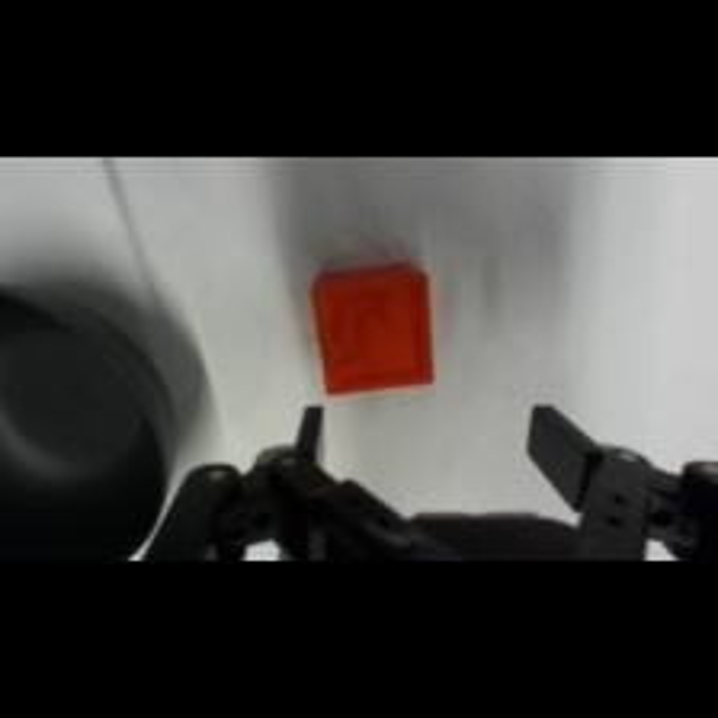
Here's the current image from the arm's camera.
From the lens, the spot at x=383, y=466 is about 263 mm away.
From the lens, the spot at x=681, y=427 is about 256 mm away.
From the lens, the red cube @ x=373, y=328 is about 182 mm away.
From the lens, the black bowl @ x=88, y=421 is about 249 mm away.
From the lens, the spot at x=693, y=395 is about 249 mm away.
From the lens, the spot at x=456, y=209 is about 213 mm away.
